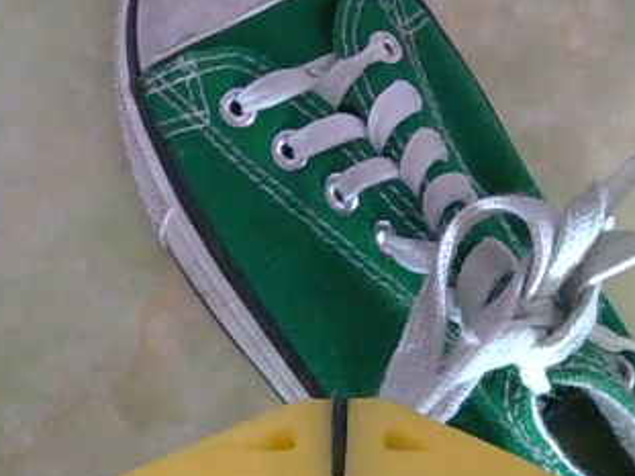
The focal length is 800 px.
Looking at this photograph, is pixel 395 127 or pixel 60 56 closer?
pixel 395 127

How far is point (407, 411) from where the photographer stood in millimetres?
87

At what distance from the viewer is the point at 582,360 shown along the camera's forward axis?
14.4 cm

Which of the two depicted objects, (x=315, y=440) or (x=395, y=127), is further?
(x=395, y=127)

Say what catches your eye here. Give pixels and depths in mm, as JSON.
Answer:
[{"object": "knot", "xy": [525, 297], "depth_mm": 138}]

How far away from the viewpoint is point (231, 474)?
7.5 centimetres

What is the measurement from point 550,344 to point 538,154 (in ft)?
0.354

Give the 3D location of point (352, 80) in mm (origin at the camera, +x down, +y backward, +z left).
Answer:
(-38, -189, -8)

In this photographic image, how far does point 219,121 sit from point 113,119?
52 mm

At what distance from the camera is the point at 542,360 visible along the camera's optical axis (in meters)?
0.137

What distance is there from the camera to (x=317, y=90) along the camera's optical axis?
190mm

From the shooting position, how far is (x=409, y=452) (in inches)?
3.13

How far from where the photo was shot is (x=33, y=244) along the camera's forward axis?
0.709ft

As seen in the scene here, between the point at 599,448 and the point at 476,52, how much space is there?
137mm

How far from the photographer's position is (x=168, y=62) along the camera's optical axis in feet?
0.652

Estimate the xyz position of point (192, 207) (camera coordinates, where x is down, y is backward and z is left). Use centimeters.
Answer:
(-0.8, -19.2, 3.0)

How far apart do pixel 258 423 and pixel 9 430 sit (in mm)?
135

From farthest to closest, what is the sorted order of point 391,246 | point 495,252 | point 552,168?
1. point 552,168
2. point 391,246
3. point 495,252
